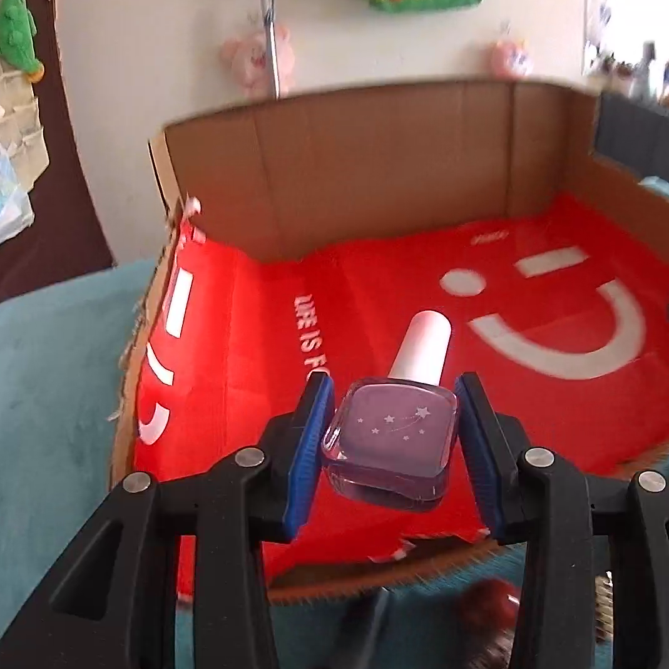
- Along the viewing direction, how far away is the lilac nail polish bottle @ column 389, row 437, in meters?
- 0.095 m
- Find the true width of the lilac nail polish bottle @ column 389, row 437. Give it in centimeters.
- 3.1 cm
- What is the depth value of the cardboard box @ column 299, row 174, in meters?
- 0.280 m
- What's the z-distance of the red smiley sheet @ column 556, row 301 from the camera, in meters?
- 0.264 m
